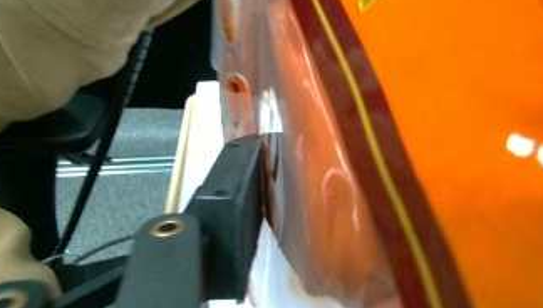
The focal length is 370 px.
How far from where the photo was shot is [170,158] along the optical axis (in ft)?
4.59

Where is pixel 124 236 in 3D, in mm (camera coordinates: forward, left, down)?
(1123, 428, 243)

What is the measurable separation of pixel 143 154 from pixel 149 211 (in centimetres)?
29.0

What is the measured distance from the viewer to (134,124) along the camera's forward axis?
1.55 m

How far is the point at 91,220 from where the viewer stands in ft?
3.85

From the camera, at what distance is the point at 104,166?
1.36 m

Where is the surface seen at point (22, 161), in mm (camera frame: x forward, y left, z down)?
(387, 248, 7)

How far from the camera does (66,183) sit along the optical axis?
130.2 cm

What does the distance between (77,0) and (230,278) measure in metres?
0.22

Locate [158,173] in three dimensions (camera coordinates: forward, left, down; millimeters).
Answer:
(1336, 397, 67)

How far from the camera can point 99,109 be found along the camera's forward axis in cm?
37.6

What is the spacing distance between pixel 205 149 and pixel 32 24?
6.54 inches

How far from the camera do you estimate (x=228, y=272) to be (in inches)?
3.08

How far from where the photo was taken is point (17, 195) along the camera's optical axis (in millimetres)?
407

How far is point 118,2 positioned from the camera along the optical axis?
22.0cm
